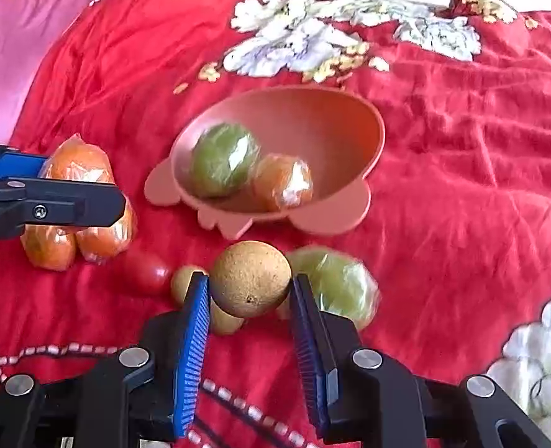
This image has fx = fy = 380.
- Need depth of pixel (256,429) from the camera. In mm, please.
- 151 millimeters
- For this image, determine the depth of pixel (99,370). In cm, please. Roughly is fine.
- 7 centimeters
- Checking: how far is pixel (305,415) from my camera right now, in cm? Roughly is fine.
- 15 centimeters
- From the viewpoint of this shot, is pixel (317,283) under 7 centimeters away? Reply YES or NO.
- NO
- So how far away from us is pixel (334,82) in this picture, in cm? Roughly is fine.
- 33 centimeters
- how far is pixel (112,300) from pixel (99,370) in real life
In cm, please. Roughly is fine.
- 15 centimeters
